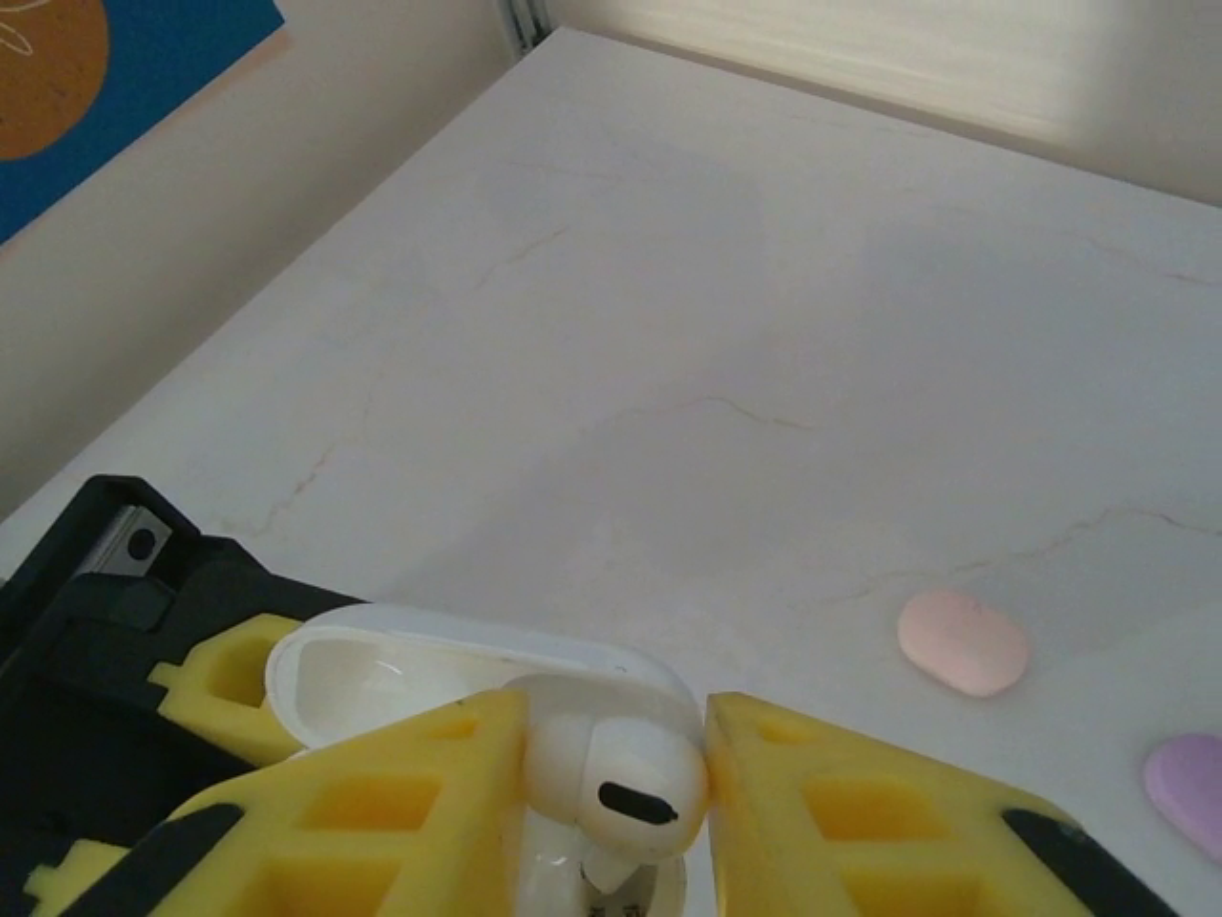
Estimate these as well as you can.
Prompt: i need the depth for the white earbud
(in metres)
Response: 0.085

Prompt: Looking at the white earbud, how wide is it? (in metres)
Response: 0.017

